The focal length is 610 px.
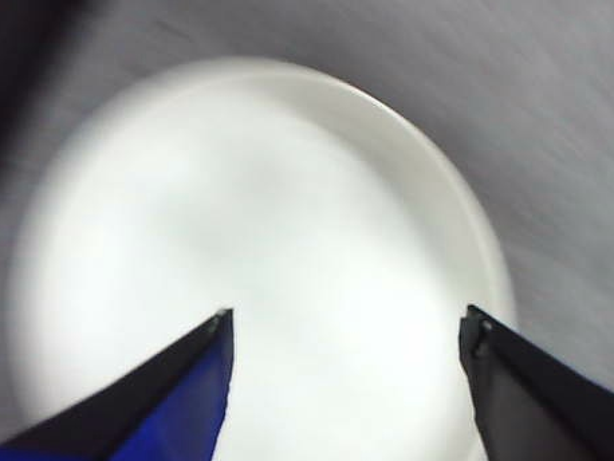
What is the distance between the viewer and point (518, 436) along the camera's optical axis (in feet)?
0.33

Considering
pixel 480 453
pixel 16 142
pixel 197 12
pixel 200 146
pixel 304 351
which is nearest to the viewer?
pixel 480 453

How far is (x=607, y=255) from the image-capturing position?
22.7 cm

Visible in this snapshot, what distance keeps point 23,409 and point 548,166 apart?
265 millimetres

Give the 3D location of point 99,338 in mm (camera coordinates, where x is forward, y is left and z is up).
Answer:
(284, 92, -48)

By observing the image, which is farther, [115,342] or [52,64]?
[52,64]

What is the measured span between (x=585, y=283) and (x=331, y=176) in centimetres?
10.9

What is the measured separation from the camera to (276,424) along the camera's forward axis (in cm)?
25.7

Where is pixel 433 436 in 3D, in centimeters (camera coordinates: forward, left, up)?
(23.4, -4.9, -7.9)

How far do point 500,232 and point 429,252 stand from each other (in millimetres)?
30

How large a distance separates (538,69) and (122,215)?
0.19 m

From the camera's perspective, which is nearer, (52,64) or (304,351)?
(304,351)

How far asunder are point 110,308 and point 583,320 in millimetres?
202

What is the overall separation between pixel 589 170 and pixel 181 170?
17.4 cm

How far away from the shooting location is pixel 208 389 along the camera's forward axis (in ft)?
0.37

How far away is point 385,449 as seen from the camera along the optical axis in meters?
0.24

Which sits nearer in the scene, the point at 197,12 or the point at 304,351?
the point at 304,351

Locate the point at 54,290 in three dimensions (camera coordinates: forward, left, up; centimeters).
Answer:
(28.5, 11.3, -2.7)

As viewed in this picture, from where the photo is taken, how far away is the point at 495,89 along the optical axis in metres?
0.25

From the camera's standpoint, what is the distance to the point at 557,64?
23.9 centimetres

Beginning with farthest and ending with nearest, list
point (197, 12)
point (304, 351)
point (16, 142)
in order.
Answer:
point (16, 142)
point (197, 12)
point (304, 351)

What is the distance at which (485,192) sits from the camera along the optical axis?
24.2cm

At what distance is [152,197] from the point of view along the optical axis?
28.3cm
